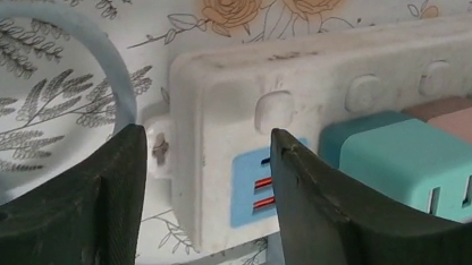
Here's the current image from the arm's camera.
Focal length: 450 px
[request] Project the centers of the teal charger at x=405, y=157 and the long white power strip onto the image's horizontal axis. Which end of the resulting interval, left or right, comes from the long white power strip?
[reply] left
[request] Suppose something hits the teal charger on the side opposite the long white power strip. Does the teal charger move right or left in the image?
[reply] left
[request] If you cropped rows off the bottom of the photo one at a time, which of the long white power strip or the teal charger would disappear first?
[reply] the teal charger
